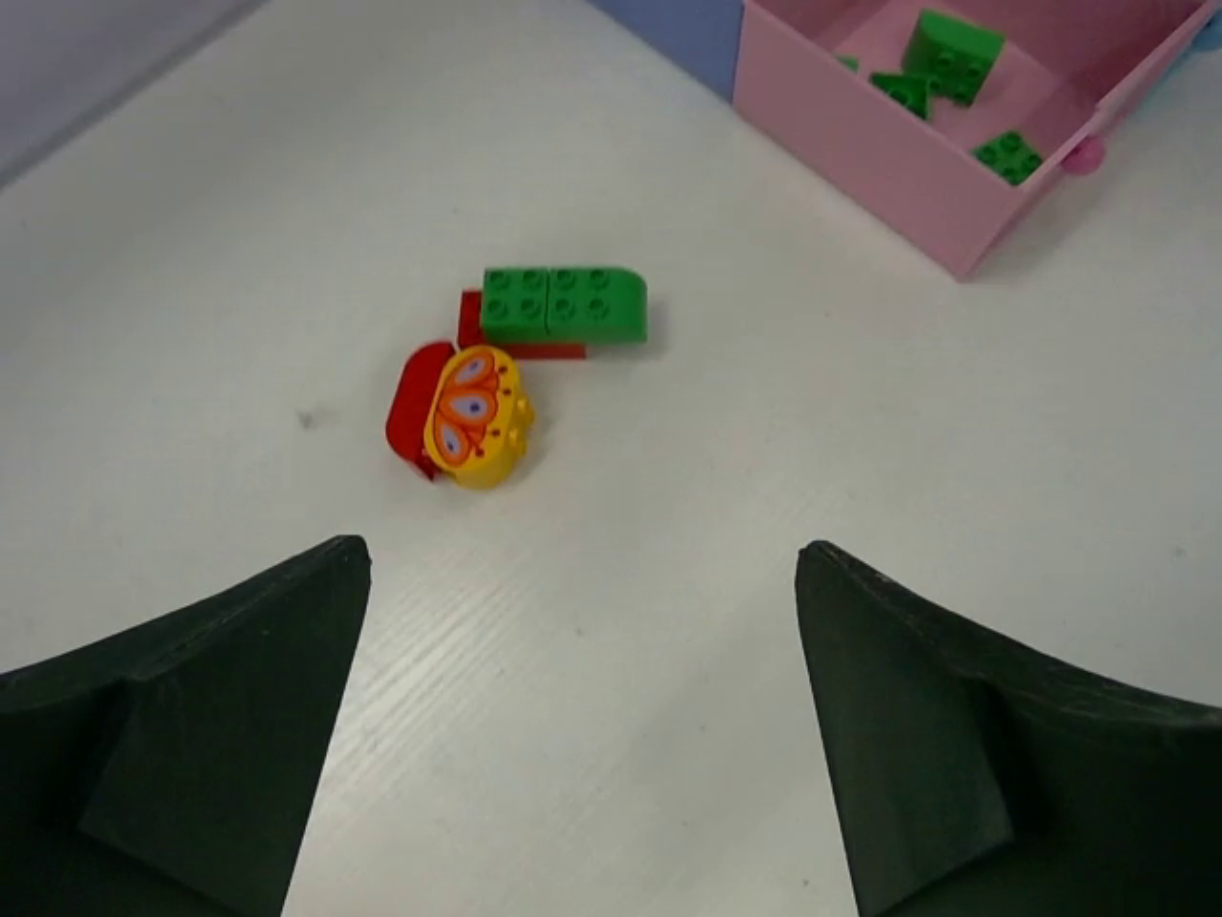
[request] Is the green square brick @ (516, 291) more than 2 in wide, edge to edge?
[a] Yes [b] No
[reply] [b] No
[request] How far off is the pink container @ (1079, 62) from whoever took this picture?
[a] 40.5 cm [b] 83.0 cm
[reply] [a] 40.5 cm
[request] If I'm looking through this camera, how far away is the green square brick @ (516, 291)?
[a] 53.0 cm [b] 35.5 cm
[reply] [b] 35.5 cm
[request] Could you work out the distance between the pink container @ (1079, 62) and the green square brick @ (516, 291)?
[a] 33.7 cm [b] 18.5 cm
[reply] [a] 33.7 cm
